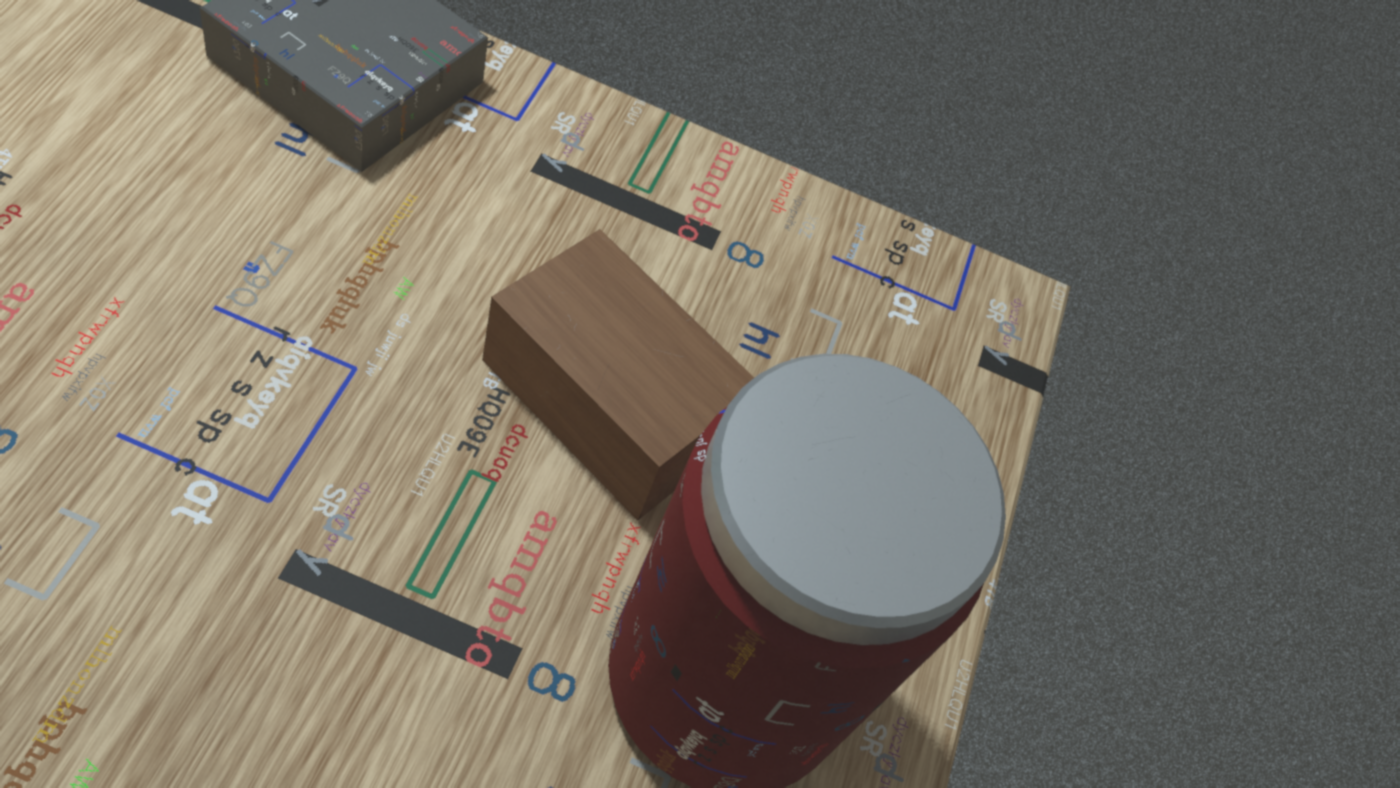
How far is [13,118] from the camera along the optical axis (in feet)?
1.634

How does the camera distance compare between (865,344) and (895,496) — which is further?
(865,344)

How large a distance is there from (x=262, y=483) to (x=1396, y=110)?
2.196m

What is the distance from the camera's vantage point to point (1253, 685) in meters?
1.503

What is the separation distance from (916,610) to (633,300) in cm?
19.5

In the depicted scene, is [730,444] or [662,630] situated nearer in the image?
[730,444]

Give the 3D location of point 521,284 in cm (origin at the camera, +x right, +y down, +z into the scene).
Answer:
(-6.3, -3.9, 45.9)

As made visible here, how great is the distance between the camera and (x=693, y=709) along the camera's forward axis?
1.210ft

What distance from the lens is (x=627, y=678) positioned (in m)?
0.402

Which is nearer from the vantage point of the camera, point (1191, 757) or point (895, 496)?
point (895, 496)

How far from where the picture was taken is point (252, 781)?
0.392 metres

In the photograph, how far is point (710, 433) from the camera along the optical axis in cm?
34.1

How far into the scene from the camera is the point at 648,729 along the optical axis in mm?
402

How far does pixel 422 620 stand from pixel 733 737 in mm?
120

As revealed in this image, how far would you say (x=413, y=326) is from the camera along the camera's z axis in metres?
0.488

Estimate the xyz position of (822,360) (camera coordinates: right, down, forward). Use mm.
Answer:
(32, -9, 339)

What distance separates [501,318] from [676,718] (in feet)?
0.514
